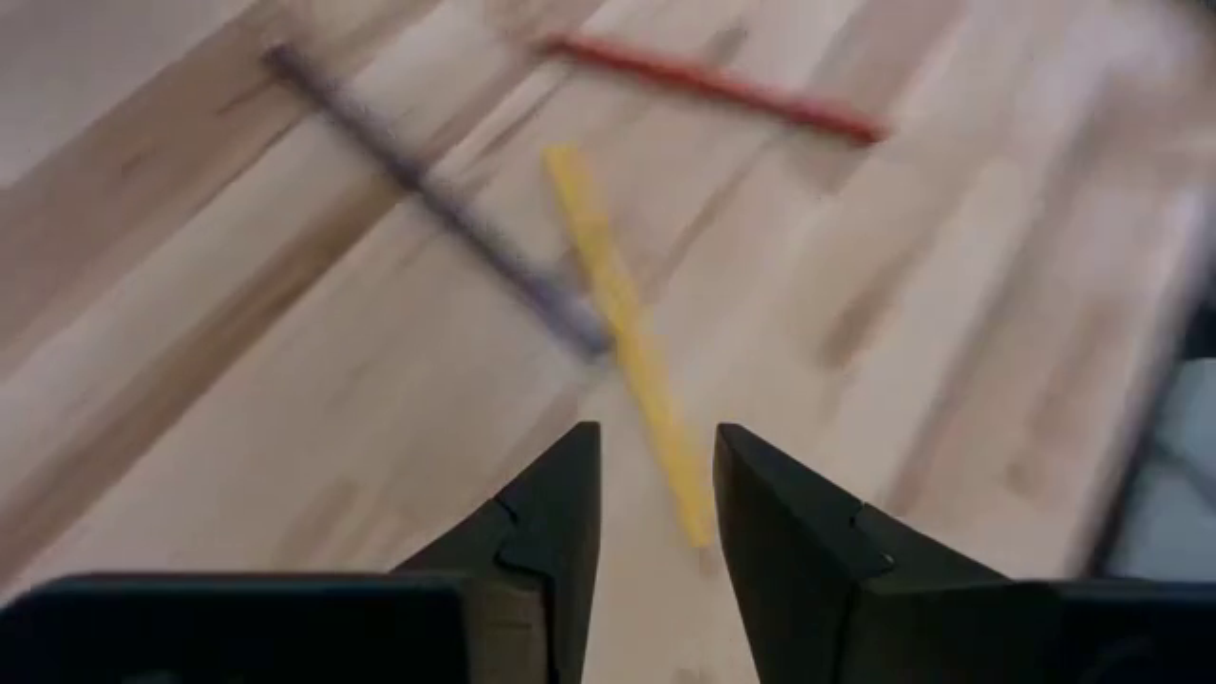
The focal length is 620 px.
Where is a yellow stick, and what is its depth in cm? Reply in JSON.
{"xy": [614, 295], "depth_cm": 24.2}
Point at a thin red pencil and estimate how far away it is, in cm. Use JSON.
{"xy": [681, 75], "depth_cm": 26.8}
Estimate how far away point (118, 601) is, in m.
0.035
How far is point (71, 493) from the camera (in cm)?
18.3
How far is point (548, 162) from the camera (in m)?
0.245
